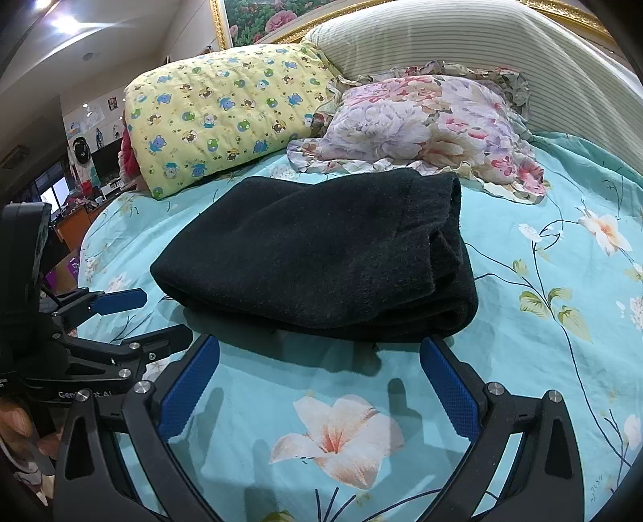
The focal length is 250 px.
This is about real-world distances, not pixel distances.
how far is it the point at column 324, row 421 to the point at column 263, row 373 -> 53 mm
how far is it the point at column 492, row 102 to the point at column 445, row 183 -> 343 mm
how far is it the point at column 422, row 101 to the point at column 149, row 91 -> 549 mm
Determine whether the point at column 492, row 102 or the point at column 445, row 183 is closer to the camera. -> the point at column 445, row 183
Could you estimate how far the point at column 284, row 259 is from the camera? -> 154 mm
From where this photo was taken, how far away is the point at column 422, row 101? -> 335 mm
The point at column 324, row 421 is how far from the camera? -> 119 mm
